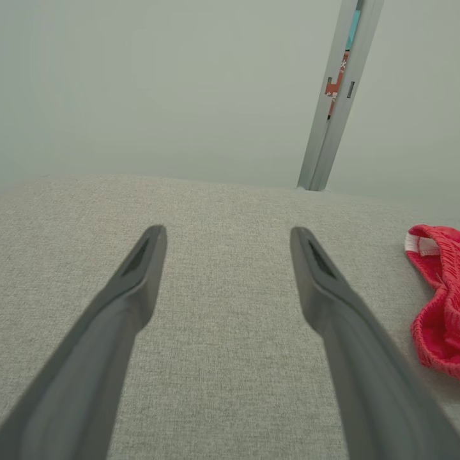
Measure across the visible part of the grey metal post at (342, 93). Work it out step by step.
Actual size ≈ 7.2 cm
Edges: (324, 89), (355, 97)
Apparent size = √((355 − 324)² + (97 − 89)²) = 32 px
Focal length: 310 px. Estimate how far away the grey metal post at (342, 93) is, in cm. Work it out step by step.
Distance = focal length × actual size ÷ apparent size = 310 × 7.2 ÷ 32 = 69.8 cm
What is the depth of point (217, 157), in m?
0.764
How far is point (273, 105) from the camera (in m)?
0.698
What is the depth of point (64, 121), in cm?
72.4
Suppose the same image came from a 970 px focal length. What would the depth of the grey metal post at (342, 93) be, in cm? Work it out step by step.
Distance = focal length × actual size ÷ apparent size = 970 × 7.2 ÷ 32 = 218.2 cm
